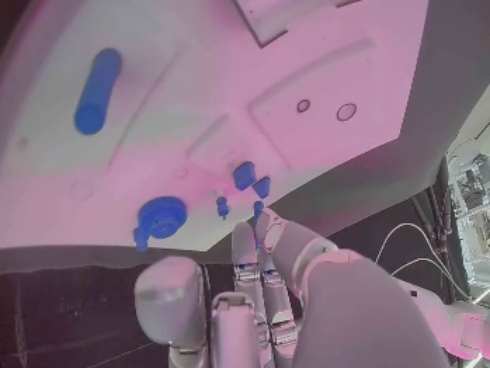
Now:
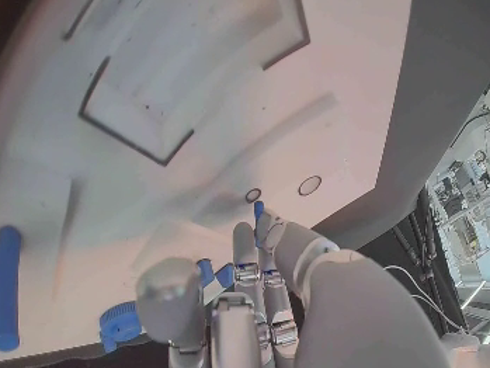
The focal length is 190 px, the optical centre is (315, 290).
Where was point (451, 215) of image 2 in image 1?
[471, 208]
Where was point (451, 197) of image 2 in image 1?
[472, 190]
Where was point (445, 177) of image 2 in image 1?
[469, 169]
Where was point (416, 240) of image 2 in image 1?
[433, 215]
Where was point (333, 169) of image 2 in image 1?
[366, 104]
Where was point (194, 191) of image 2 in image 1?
[261, 87]
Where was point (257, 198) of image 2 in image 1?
[304, 112]
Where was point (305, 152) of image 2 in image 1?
[347, 81]
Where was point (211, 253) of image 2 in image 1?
[255, 159]
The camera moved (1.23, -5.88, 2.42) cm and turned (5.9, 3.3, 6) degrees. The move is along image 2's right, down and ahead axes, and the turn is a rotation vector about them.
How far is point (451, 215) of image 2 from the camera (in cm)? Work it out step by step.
In image 1: (471, 208)
Lens distortion: too large to triangulate
Depth by eye ≈ 273.7 cm
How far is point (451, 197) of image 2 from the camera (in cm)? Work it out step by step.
In image 1: (472, 190)
Lens distortion: too large to triangulate
Depth by eye ≈ 273.4 cm
